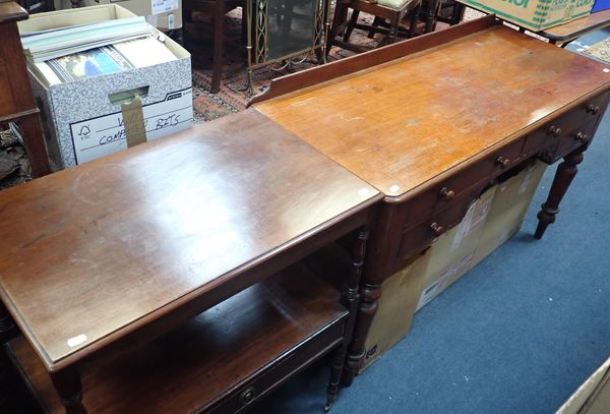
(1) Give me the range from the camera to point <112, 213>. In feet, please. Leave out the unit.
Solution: 7.6
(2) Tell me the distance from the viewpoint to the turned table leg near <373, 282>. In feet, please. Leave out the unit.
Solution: 8.9
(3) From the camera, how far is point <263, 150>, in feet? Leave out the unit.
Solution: 8.5
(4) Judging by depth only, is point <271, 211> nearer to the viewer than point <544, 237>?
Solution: Yes.
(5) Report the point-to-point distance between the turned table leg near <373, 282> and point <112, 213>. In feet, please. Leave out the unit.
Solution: 2.8
